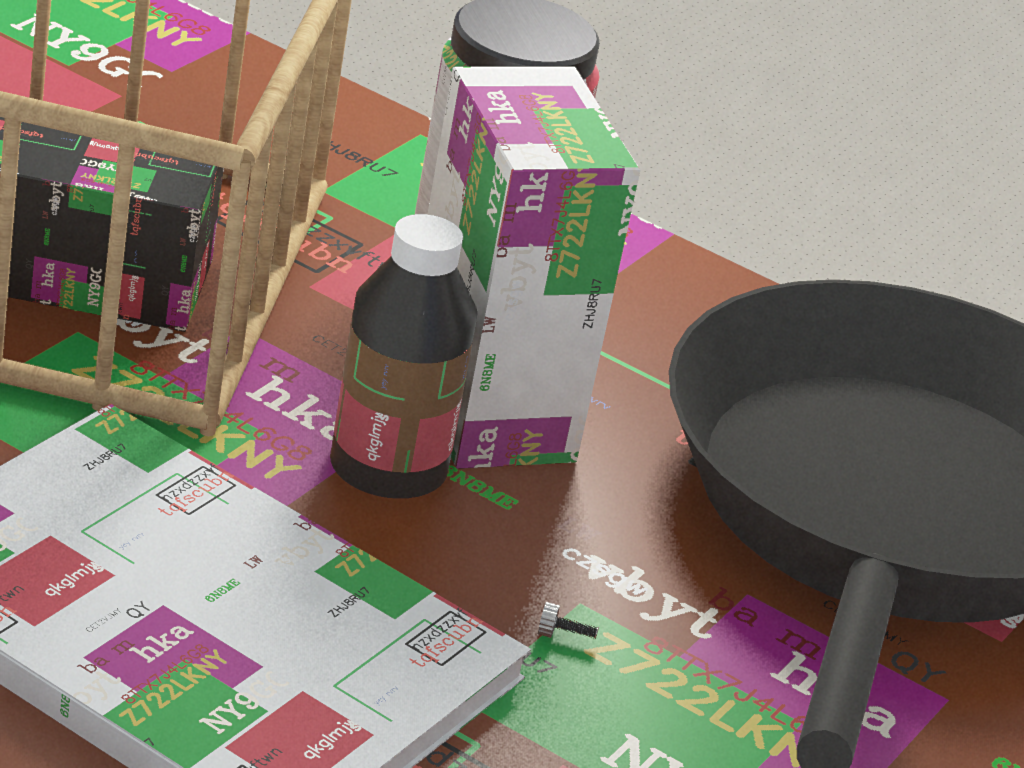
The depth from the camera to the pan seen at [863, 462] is 1.39 meters.
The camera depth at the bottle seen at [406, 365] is 1.27 meters.
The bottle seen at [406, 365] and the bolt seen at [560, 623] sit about 0.13 meters from each other.
